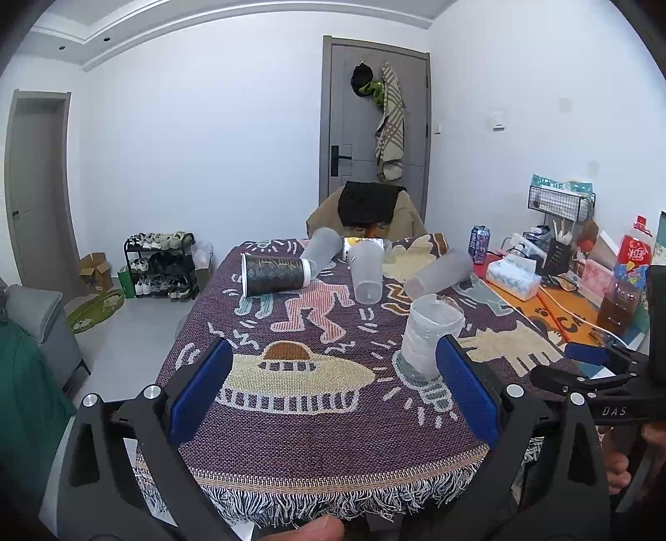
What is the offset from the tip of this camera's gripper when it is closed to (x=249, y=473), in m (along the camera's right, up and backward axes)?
(-0.083, -0.171, -0.052)

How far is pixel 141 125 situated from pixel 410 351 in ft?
7.860

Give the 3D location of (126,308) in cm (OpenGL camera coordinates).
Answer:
(-173.1, -35.2, -161.2)

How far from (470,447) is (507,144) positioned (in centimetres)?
140.0

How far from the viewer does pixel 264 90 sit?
1539 millimetres

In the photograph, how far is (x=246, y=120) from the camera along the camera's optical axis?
5.291 ft

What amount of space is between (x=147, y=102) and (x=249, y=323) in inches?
87.13

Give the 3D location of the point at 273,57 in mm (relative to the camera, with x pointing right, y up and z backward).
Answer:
(-453, 1598, -1429)

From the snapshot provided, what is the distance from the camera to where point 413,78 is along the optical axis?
1606 millimetres

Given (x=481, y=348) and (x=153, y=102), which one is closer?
(x=481, y=348)

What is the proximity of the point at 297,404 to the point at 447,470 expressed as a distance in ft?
0.629

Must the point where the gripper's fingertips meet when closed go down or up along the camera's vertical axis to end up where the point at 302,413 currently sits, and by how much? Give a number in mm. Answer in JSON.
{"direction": "down", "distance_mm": 137}

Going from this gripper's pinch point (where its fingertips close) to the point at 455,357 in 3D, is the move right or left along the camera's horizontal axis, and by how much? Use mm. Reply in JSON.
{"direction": "right", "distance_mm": 51}

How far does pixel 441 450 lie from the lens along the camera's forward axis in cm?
20.8

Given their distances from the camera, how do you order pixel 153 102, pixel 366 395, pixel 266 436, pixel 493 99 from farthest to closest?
pixel 153 102, pixel 493 99, pixel 366 395, pixel 266 436

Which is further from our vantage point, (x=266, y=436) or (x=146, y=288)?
(x=146, y=288)

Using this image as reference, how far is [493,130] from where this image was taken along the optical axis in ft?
3.563

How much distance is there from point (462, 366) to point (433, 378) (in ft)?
0.879

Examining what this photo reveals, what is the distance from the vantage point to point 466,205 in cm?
148.2

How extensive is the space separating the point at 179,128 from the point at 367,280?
198.1 centimetres

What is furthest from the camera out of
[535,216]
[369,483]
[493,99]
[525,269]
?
[493,99]

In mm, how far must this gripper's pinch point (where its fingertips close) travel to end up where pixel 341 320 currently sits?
321

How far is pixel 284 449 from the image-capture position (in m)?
0.215

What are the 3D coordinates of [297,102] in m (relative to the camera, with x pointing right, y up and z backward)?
(-0.262, 1.219, -1.616)

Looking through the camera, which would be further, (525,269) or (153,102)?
(153,102)

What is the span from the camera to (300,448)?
0.714 feet

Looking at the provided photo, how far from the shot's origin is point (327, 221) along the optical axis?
1293 millimetres
